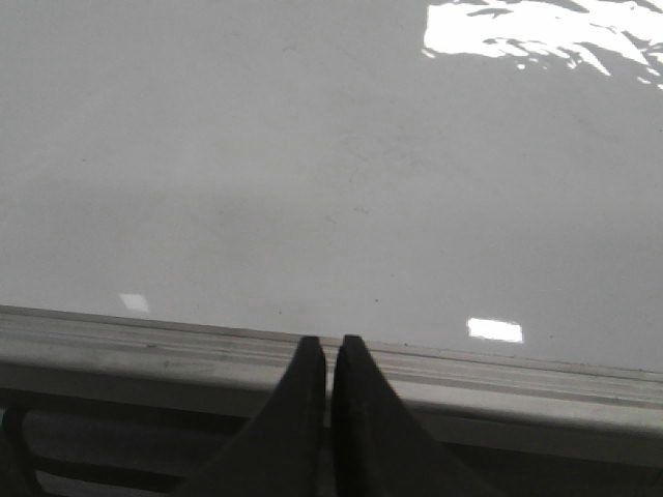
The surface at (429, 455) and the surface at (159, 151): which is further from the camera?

the surface at (159, 151)

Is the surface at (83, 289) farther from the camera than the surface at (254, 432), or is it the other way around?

the surface at (83, 289)

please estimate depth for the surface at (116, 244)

approx. 7.8 inches

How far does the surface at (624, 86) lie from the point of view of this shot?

approx. 7.3 inches

